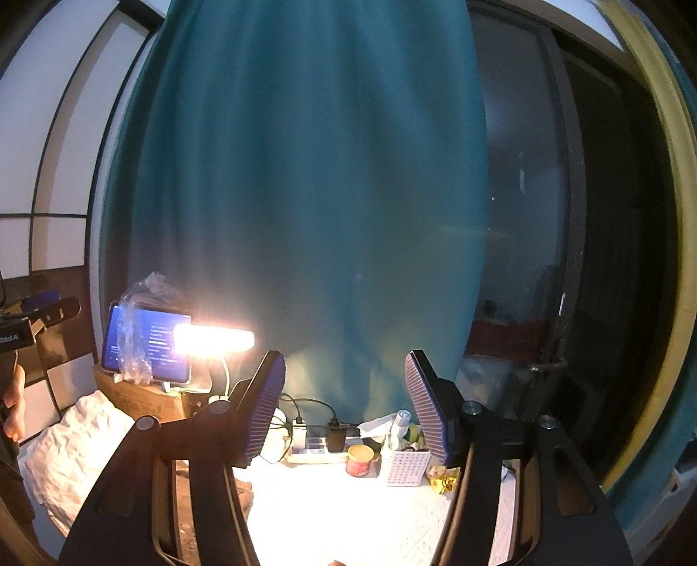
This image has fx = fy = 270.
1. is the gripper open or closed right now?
it's open
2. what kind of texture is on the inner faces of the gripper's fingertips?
fine parallel ridges
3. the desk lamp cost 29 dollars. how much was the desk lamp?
29 dollars
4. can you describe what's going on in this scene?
a dark two-jawed gripper reaches over a brightly lit white surface with a basket, a small red container and some plugs and cables at the back. a glowing lamp and a tablet-like screen sit on the left. behind it all there's a big teal curtain next to a dark glass door or window.
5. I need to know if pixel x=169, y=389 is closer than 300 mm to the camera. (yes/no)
no
